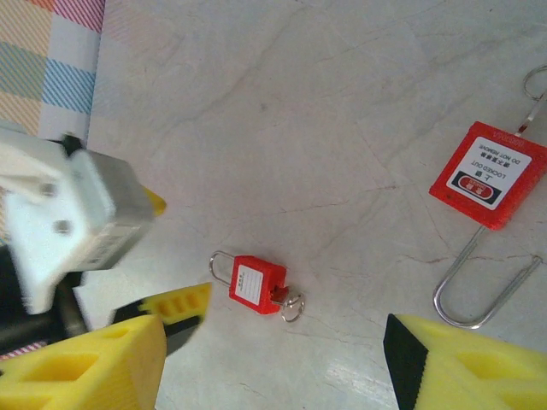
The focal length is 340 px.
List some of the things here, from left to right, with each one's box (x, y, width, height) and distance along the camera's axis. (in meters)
checkered cloth: [0, 0, 105, 139], 0.640 m
red padlock: [209, 250, 96, 72], 0.274 m
red padlock: [430, 64, 117, 265], 0.168 m

